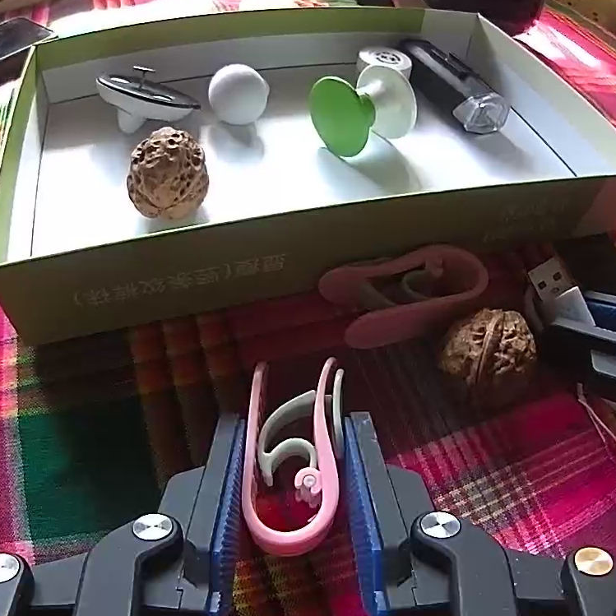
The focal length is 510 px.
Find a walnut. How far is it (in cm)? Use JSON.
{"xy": [166, 173], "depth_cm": 15.2}
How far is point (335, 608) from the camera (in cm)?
10.4
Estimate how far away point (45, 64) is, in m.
0.200
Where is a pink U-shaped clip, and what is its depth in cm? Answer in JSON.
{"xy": [317, 481], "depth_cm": 10.5}
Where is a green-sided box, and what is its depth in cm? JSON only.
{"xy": [75, 262], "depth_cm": 11.8}
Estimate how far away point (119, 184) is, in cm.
18.3
